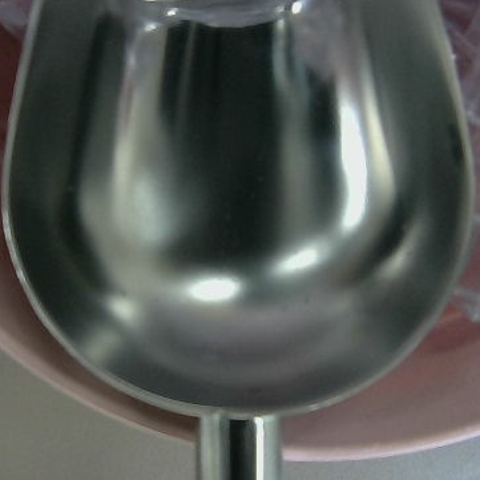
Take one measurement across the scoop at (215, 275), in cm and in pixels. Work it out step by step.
Real size ≈ 9.2 cm
Opposite edges: (32, 303), (467, 238)
Size in pixels = √((467 - 32)² + (303 - 238)²) = 440 px
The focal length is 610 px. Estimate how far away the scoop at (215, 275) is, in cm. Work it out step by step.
Depth = focal length · real size / size in pixels = 610 · 9.2 / 440 = 12.8 cm
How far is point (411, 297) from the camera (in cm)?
12.9
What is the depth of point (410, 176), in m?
0.135
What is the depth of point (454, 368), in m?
0.159
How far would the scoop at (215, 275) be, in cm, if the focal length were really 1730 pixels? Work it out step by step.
Depth = focal length · real size / size in pixels = 1730 · 9.2 / 440 = 36.2 cm
